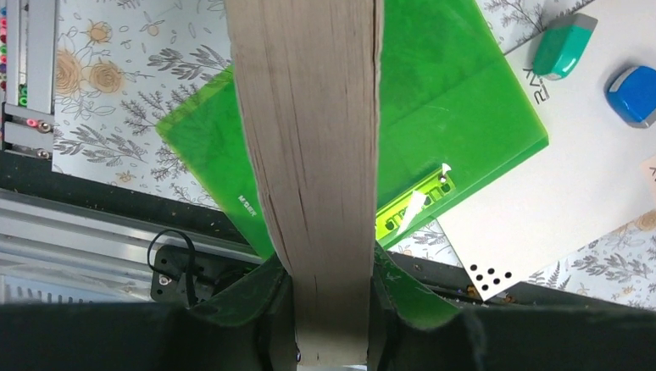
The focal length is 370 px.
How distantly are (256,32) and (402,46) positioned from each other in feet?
1.011

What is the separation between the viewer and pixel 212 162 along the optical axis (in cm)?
37.2

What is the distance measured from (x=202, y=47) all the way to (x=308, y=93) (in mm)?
313

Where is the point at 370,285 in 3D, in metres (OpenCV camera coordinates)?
(0.012, 0.027, 0.098)

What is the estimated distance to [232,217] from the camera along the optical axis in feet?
1.253

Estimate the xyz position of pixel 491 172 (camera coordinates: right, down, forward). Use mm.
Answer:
(169, -14, 372)

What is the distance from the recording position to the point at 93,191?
15.23 inches

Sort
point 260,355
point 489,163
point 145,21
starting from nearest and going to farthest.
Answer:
point 260,355 < point 145,21 < point 489,163

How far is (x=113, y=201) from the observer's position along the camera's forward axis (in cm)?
38.9

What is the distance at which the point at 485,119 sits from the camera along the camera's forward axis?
36.1cm

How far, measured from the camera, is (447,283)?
0.444 meters

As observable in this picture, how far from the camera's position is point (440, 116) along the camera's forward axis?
36.1 cm

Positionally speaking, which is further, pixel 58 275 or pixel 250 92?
pixel 58 275

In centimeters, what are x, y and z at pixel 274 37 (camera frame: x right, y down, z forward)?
(-1.0, -2.7, 6.8)

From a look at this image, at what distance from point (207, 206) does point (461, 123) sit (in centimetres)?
27.7

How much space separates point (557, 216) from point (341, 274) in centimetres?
39.1

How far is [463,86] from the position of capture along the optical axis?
355 mm

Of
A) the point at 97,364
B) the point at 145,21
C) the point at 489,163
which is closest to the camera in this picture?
the point at 97,364

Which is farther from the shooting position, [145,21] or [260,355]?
[145,21]

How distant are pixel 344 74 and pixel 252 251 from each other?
361 millimetres

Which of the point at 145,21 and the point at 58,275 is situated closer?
the point at 145,21

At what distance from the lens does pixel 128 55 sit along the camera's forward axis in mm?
344

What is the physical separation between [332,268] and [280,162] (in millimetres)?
32
